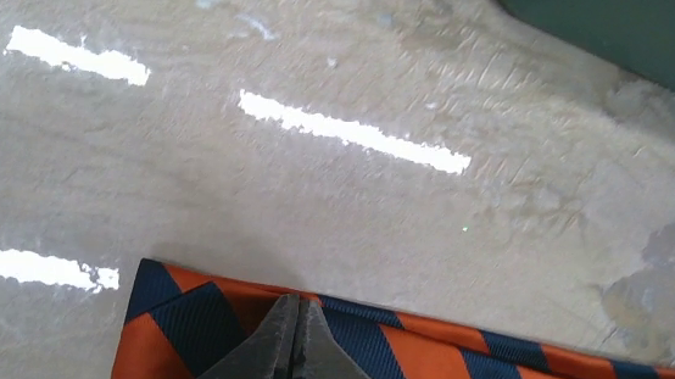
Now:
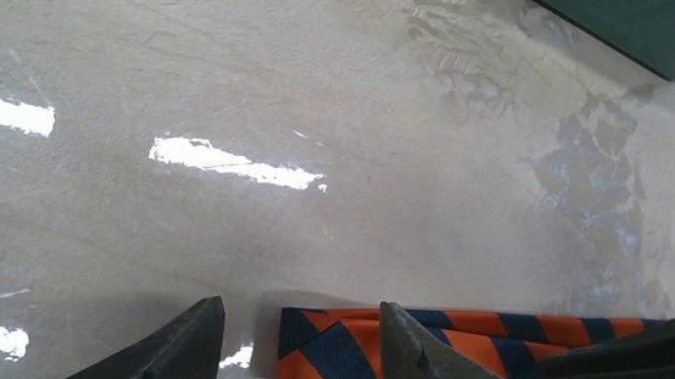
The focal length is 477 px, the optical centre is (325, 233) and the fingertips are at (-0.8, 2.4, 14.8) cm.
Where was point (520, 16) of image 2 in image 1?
[608, 96]
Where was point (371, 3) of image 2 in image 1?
[380, 99]
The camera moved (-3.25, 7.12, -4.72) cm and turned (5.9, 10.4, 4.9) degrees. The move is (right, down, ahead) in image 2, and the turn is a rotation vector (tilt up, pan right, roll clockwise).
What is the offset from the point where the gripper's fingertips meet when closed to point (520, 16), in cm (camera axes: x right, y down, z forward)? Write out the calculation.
Same point in image 1: (608, 96)
Lens distortion: small
With the camera's turn undone = (608, 96) rotated by (-5.9, -10.4, -4.9) degrees = (487, 139)
Disparity in y = 139 − 16 = 123 px
Pixels from centre = 139 − 233 = -94 px
Depth = (focal length × move down − pixels from centre × move ahead) / disparity = (477 × 7.12 − (-94) × (-4.72)) / 123 = (3396.24 − 443.68) / 123 = 2952.56 / 123 = 24.0 cm
Right of the camera ≈ 10.0 cm
Down from the camera ≈ -11.1 cm
Offset = (right, down, depth) − fingertips = (10.0, -11.1, 24.0) − (-0.8, 2.4, 14.8) = (10.8, -13.5, 9.2) cm
If I closed now, would that point be between the fingertips? no
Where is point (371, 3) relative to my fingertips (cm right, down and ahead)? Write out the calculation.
Same point in image 1: (380, 99)
Lens distortion: small
With the camera's turn undone = (380, 99) rotated by (-5.9, -10.4, -4.9) degrees = (284, 151)
Disparity in y = 151 − 3 = 148 px
Pixels from centre = 151 − 233 = -82 px
Depth = (focal length × move down − pixels from centre × move ahead) / disparity = (477 × 7.12 − (-82) × (-4.72)) / 148 = (3396.24 − 387.04) / 148 = 3009.2 / 148 = 20.3 cm
Right of the camera = (x − centre x) × depth / focal length = (371 − 325) × 20.3 / 477 = 2.0 cm
Down from the camera = (y − centre y) × depth / focal length = (3 − 233) × 20.3 / 477 = -9.8 cm
Offset = (right, down, depth) − fingertips = (2.0, -9.8, 20.3) − (-0.8, 2.4, 14.8) = (2.8, -12.2, 5.5) cm
If I closed now, would that point be between the fingertips? no
